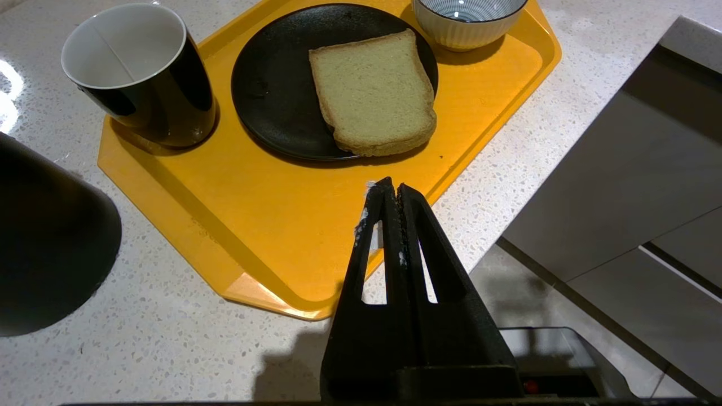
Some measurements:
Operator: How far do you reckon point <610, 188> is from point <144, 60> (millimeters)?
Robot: 773 millimetres
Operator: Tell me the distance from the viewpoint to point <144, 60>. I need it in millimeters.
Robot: 316 millimetres
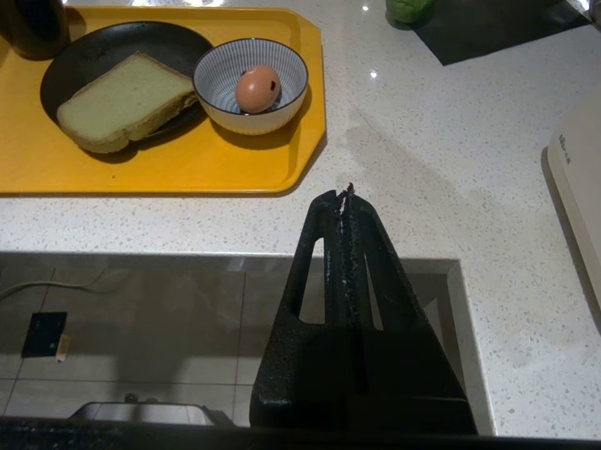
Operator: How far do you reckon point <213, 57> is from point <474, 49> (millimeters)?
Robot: 335 millimetres
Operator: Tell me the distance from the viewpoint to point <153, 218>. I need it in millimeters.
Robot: 384 millimetres
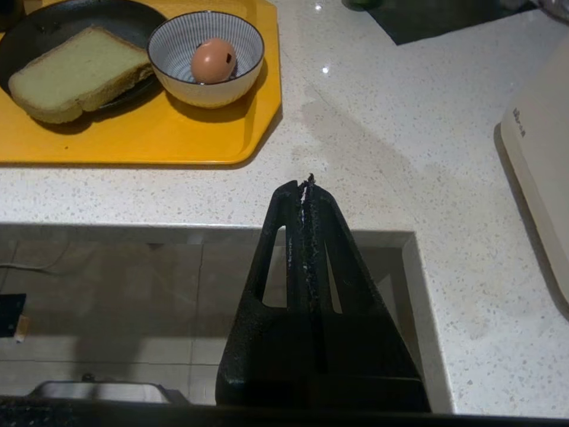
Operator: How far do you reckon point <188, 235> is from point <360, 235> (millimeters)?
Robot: 156 millimetres
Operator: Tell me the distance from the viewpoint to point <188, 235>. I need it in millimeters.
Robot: 349 millimetres
